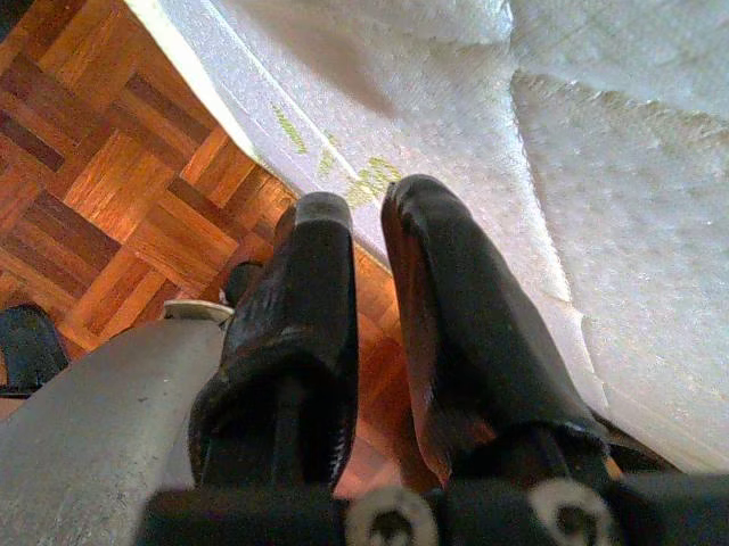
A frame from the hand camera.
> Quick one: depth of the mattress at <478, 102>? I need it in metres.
About 0.099 m from the camera.
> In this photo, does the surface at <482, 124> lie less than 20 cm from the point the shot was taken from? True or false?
true
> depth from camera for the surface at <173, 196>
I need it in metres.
I'd say 0.782 m.
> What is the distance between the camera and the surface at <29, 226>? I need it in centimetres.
Roughly 76.0 cm from the viewpoint.
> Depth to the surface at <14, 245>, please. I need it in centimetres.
The surface at <14, 245> sits about 76.1 cm away.
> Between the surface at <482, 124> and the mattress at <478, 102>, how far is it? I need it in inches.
Roughly 0.3 in in a straight line.
